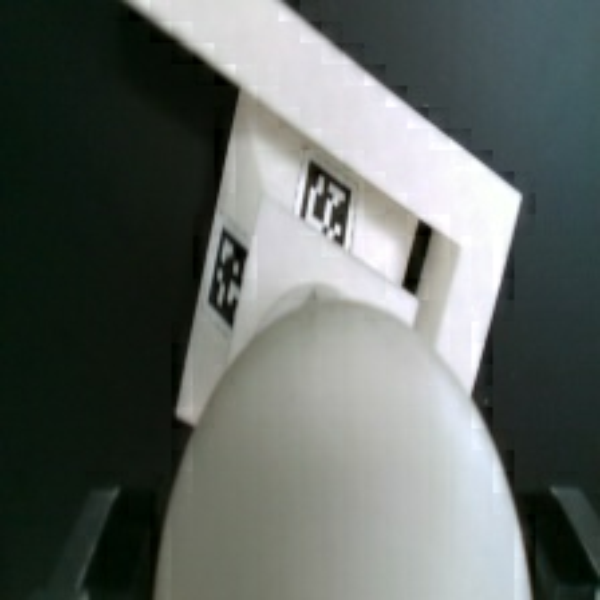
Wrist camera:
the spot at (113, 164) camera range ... 18.4 centimetres
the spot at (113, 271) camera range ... 19.0 centimetres
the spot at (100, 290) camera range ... 19.0 centimetres
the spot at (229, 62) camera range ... 15.4 centimetres
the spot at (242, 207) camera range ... 17.5 centimetres
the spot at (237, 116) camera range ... 17.8 centimetres
